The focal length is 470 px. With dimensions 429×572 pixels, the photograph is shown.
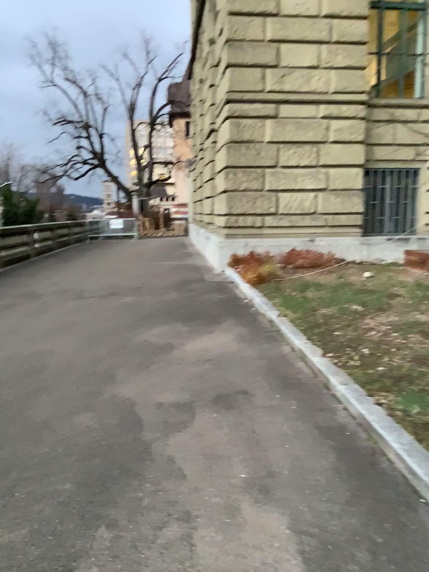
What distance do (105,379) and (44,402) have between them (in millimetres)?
547

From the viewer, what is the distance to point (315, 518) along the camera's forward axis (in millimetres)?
2189

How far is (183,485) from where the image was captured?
2453mm

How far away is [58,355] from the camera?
177 inches

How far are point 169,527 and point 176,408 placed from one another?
3.96 feet

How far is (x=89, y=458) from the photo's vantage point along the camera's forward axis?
2.71 m

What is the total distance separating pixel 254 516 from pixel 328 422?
108 cm

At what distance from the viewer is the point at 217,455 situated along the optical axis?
2.72 meters

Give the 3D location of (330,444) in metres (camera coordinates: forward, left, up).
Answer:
(2.84, -0.70, -0.99)

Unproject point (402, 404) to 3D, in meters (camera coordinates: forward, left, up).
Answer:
(3.10, -1.24, -0.82)

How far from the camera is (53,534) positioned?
2.11 m

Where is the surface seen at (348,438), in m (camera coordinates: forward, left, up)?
(2.92, -0.83, -0.98)

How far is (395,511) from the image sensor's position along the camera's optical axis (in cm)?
223

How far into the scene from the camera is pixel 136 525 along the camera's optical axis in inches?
85.4

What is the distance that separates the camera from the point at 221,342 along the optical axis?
4.81m

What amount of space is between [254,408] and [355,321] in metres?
2.05
